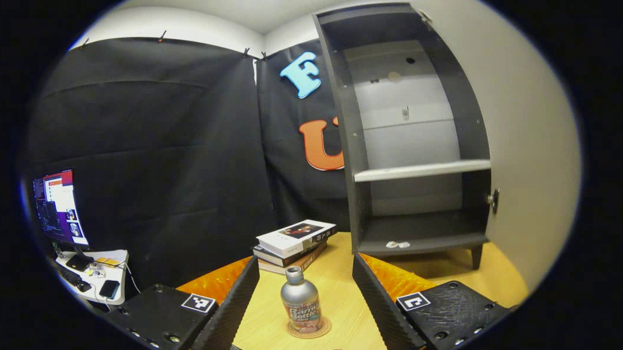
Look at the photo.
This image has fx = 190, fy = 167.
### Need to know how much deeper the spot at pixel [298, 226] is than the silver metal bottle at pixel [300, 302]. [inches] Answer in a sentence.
Along the optical axis, the spot at pixel [298, 226] is offset behind the silver metal bottle at pixel [300, 302] by 18.2 inches.

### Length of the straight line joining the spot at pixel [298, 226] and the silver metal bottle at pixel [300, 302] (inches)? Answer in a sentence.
The vector from the spot at pixel [298, 226] to the silver metal bottle at pixel [300, 302] has a length of 18.2 inches.

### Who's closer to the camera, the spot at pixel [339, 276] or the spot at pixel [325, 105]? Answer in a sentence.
Looking at the spot at pixel [339, 276] and the spot at pixel [325, 105], what sits nearer the lens is the spot at pixel [339, 276].

